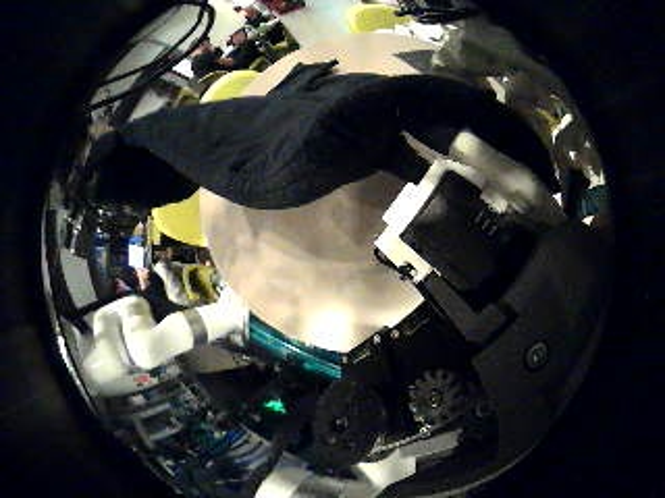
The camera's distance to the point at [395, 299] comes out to 208 millimeters.
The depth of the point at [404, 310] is 202 millimeters.
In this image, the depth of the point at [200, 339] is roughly 269 millimeters.
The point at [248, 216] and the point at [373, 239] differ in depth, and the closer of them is the point at [373, 239].
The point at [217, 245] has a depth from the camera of 359 millimeters.
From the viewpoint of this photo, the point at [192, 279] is 1331 millimeters away.
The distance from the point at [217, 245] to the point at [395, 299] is 425 millimeters.
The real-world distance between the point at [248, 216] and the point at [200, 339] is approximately 319 millimeters.
